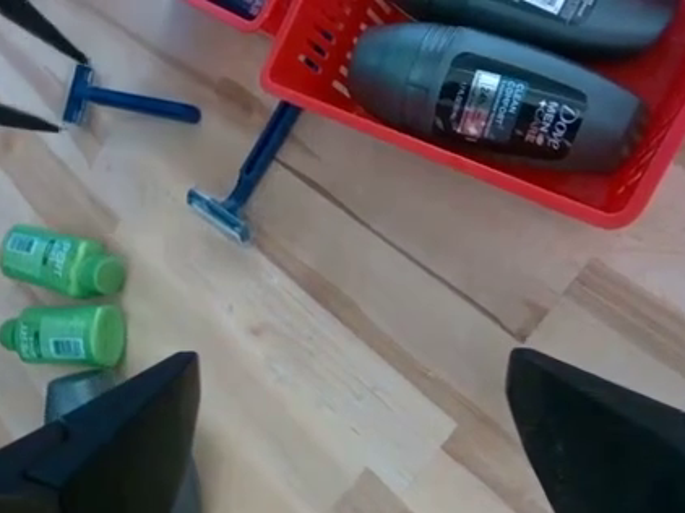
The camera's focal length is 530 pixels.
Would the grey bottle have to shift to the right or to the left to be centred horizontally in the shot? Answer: left
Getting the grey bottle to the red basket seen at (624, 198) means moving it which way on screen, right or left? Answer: right
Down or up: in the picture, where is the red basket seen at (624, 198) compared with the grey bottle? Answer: down
